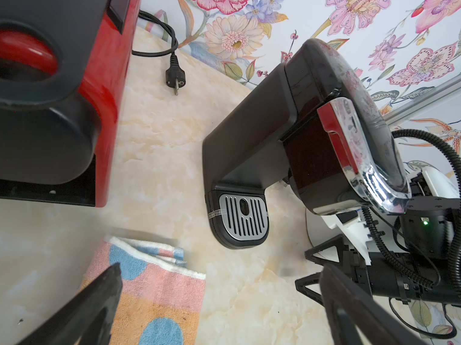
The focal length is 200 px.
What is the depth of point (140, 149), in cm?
30.6
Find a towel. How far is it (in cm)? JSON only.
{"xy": [163, 289], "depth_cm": 21.5}
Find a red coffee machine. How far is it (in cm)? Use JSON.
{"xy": [32, 48], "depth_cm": 8.4}
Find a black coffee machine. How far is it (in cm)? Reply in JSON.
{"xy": [306, 132], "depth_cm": 21.6}
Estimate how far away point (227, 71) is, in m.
0.558
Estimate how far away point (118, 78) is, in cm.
12.5
